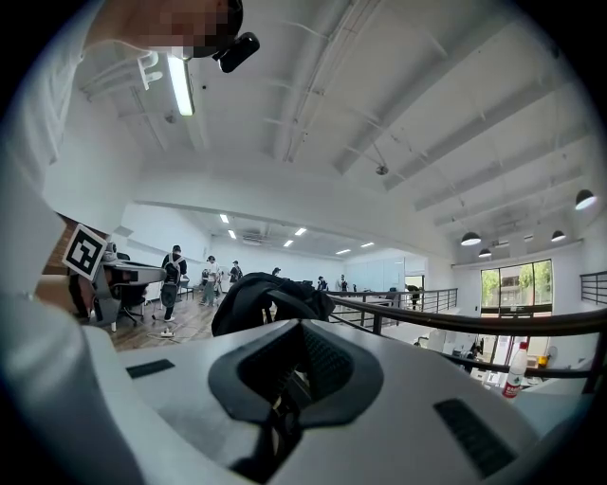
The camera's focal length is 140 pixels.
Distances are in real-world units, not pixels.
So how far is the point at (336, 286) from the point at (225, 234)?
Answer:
about 488.9 cm
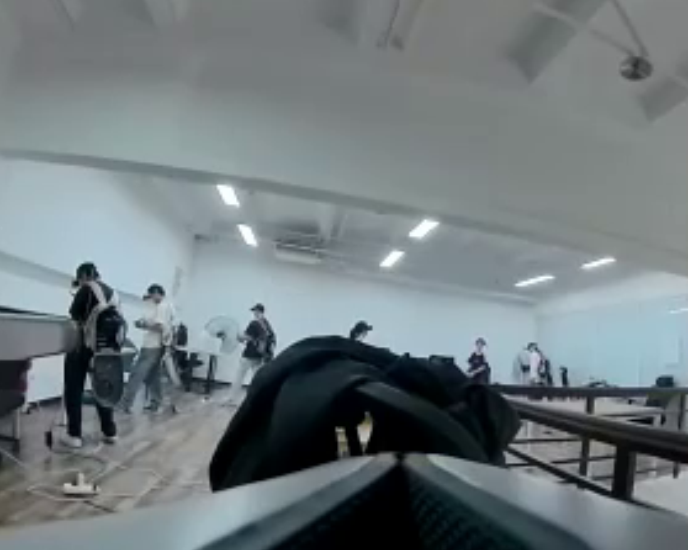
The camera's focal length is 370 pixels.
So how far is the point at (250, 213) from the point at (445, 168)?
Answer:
about 347.8 cm
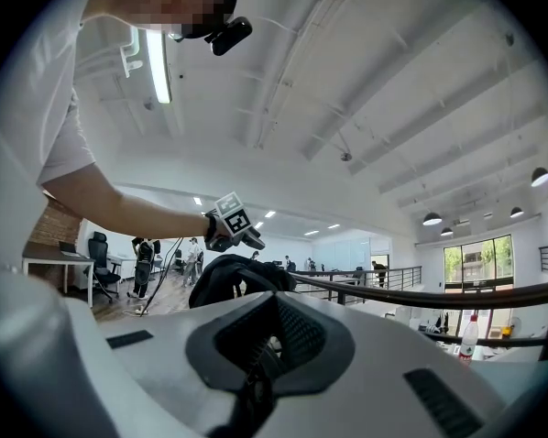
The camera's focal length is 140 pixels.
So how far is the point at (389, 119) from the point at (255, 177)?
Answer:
about 290.2 cm
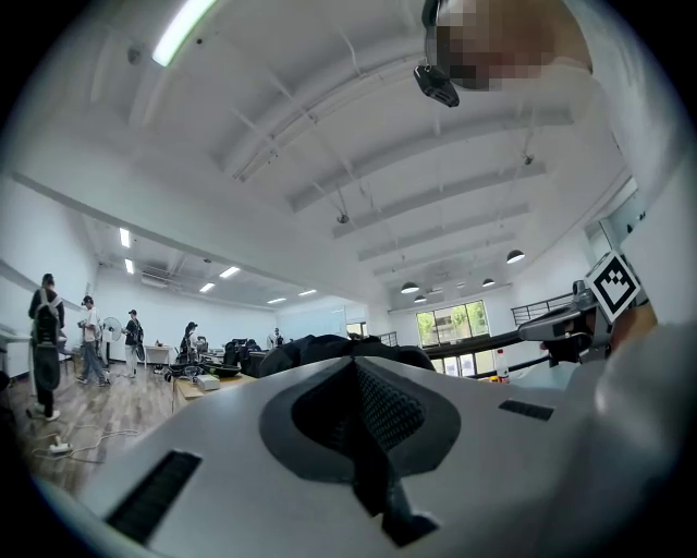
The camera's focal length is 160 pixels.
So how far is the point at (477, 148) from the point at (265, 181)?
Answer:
about 371.7 cm
